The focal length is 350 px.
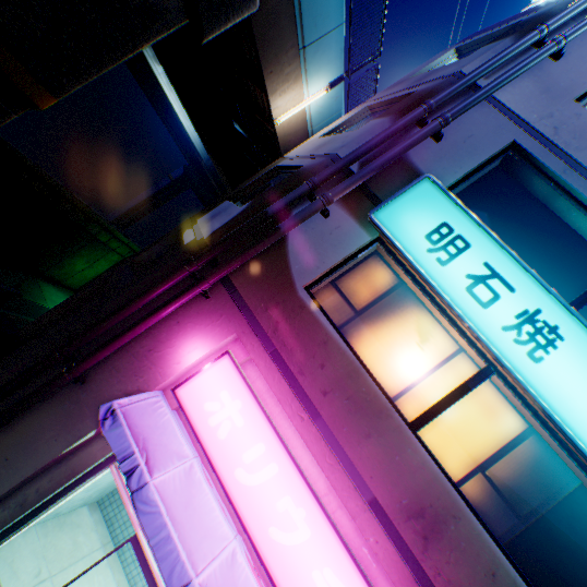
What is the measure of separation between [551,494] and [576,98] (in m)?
6.84

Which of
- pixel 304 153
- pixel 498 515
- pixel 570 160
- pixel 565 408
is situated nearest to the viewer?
pixel 565 408

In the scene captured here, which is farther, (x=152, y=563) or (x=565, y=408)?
(x=152, y=563)

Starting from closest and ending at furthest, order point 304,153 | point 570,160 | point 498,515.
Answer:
point 498,515 → point 570,160 → point 304,153

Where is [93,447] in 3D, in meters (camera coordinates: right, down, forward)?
(-3.35, 2.58, 5.83)

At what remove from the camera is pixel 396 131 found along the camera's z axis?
6245 mm

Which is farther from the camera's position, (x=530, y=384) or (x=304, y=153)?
(x=304, y=153)

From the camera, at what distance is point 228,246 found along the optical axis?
599 centimetres

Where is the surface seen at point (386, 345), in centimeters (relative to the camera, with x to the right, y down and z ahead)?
(161, 89, 609)

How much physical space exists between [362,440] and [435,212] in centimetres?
387

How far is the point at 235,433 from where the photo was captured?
17.8 feet

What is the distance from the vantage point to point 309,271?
19.7ft

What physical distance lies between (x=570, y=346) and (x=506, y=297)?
1041mm

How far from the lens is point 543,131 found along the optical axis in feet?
20.5

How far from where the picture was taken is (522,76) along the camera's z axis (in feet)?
21.8

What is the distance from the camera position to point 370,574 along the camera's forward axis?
5066 mm

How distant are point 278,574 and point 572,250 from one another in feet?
23.0

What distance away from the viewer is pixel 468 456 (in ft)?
17.8

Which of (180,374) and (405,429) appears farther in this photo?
(180,374)

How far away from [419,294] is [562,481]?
3.38 meters

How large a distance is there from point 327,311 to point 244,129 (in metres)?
10.2

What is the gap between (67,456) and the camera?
5833 mm

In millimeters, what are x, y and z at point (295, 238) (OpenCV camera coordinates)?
(22, -988, 6219)
